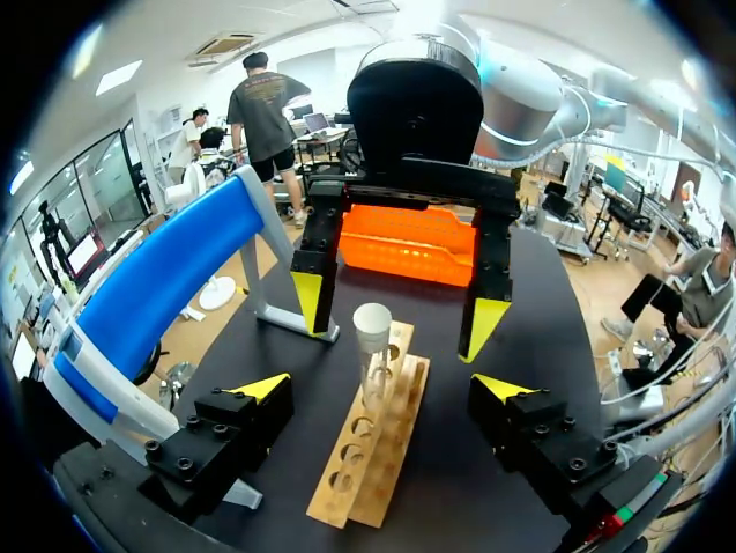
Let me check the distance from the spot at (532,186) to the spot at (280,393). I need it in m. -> 4.183 metres.
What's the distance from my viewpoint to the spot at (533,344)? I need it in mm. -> 337 millimetres.
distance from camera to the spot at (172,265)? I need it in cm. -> 16.1 centimetres.
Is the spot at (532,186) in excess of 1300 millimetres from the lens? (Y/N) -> Y.
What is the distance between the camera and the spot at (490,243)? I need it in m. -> 0.127 metres.
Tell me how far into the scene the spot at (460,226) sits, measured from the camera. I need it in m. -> 0.502 metres.
